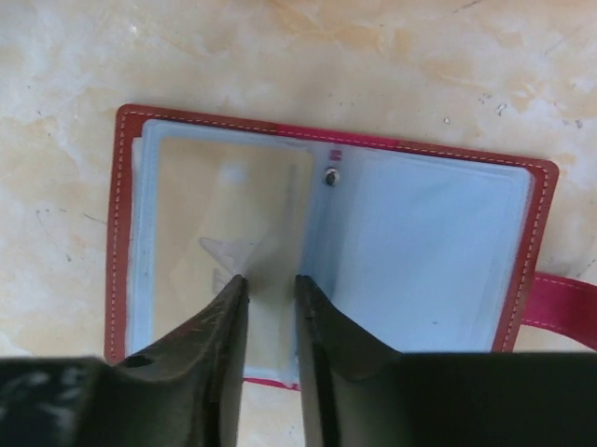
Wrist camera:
> Say whether point [549, 280] sits closer to the lens than point [317, 359] does.
Options: No | Yes
No
> Distance of point [451, 223] from the lens?
Options: 639 millimetres | 309 millimetres | 149 millimetres | 1323 millimetres
149 millimetres
> How far into the scene is point [563, 123], counting from the camera?
Options: 230 millimetres | 146 millimetres
146 millimetres
> Please tell me the depth of point [156, 110] as seen from the camera.
Options: 70 millimetres | 209 millimetres | 145 millimetres | 101 millimetres
145 millimetres
